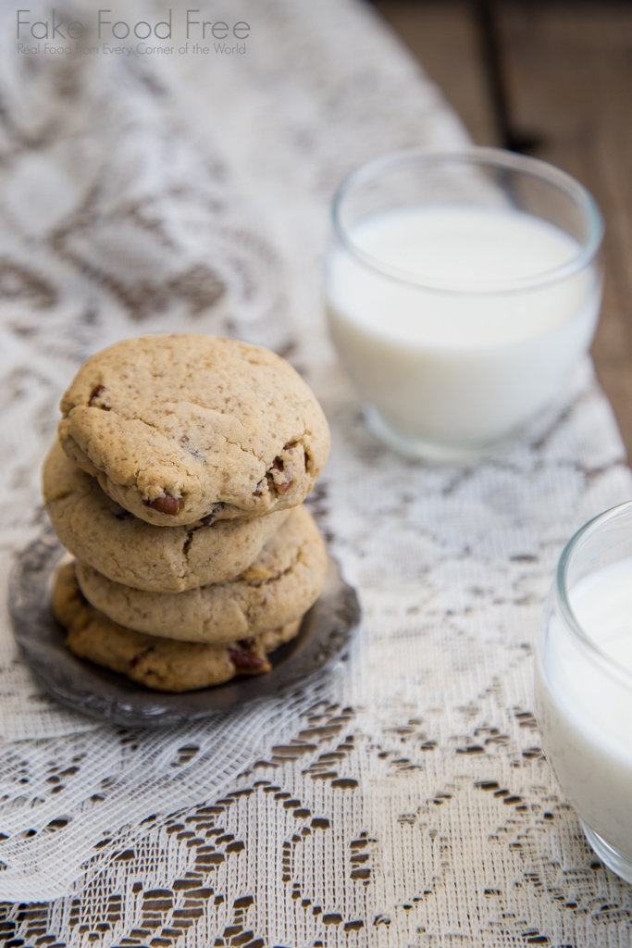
Distance between the clear drinking glass near (462, 293) and the top cookie near (195, 429) please
Measure in inches. Roughly is fine. Answer in a sentence.
Answer:
Measured point to point, the clear drinking glass near (462, 293) and the top cookie near (195, 429) are 5 in apart.
Distance between the scalloped metal saucer near (148, 702) and the point at (571, 502) please
Measure in inches. Roughly is fine. Answer in a sentence.
Answer:
Measured point to point, the scalloped metal saucer near (148, 702) and the point at (571, 502) are 6 in apart.
Distance between the stack of cookies near (186, 508) and the glass rim near (480, 160) please
Measure in inches. Roughly is fine. Answer in a sentence.
Answer:
Measured point to point, the stack of cookies near (186, 508) and the glass rim near (480, 160) are 9 in apart.
Distance between the point at (134, 382) and the point at (453, 745) please
Measure in inches. Roughly is fine. Answer in a sentence.
Answer:
Measured point to point, the point at (134, 382) and the point at (453, 745) are 5 in apart.
Camera distance of the clear drinking glass near (462, 293), in inches? Roughly is fine. Answer in a sentence.
Answer:
Along the camera's viewing axis, the clear drinking glass near (462, 293) is 17 in out.
Which one is farther, camera-wise: the stack of cookies or the glass rim near (480, 160)? Answer in a sentence.
Answer:
Between the stack of cookies and the glass rim near (480, 160), the object deeper in the scene is the glass rim.
Tell me if the scalloped metal saucer is nearer to the camera than 30 in. Yes or no?
Answer:
Yes
Order the point at (442, 268) and the top cookie near (195, 429) by distance to the camera: which is closest? Answer in a sentence.
Answer:
Of the point at (442, 268) and the top cookie near (195, 429), the one in front from the camera's view is the top cookie near (195, 429).
